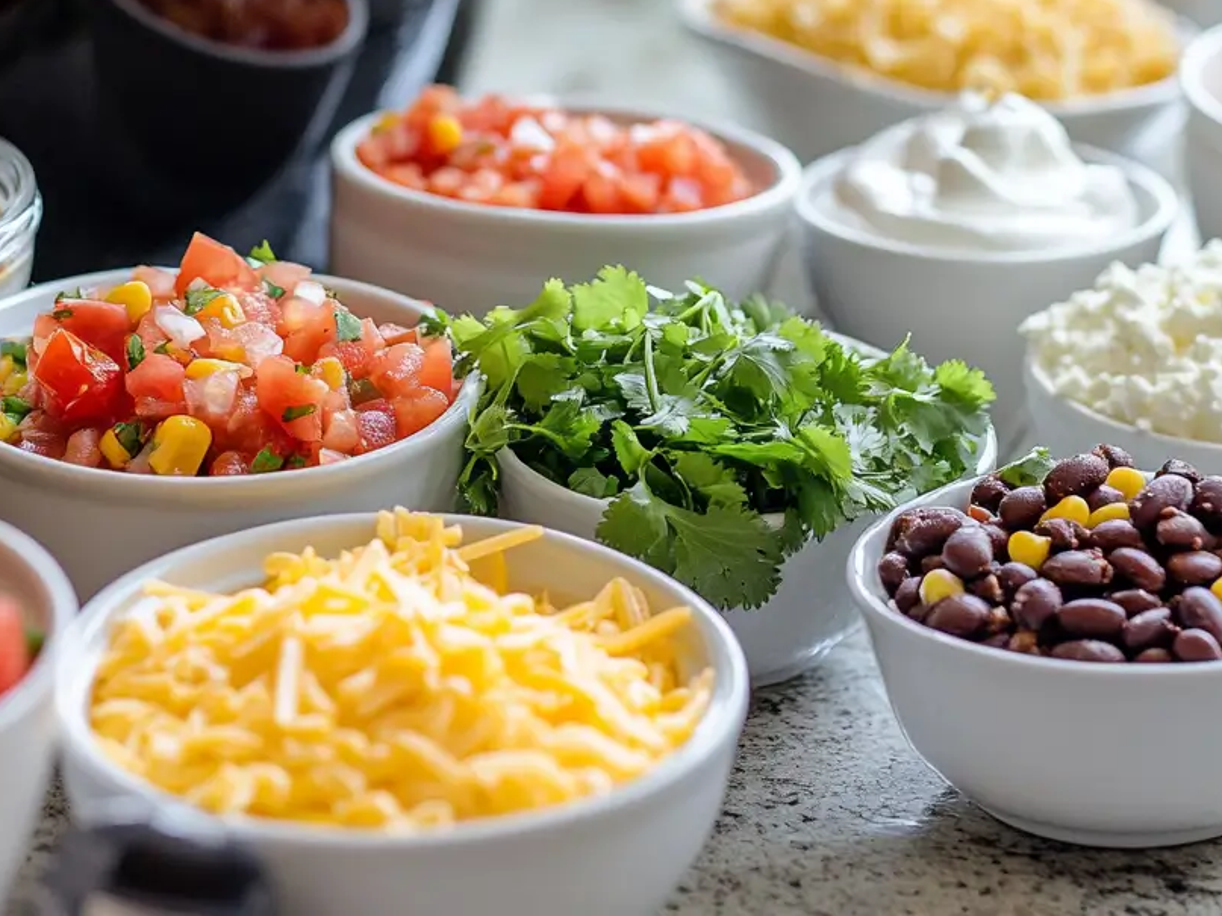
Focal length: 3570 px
(1) Give an estimate of the overall length of the fresh cilantro bunch located at column 707, row 424.
Options: 173 mm | 110 mm | 272 mm
Solution: 110 mm
(2) how long is the thing, the shredded yellow cheese in background located at column 394, row 689
Options: 35 mm | 63 mm | 113 mm
Solution: 113 mm
(3) How far is the diced tomato salsa bowl located at column 193, row 406 from the white ceramic bowl located at column 144, row 500?
Options: 53 mm | 24 mm
Solution: 24 mm
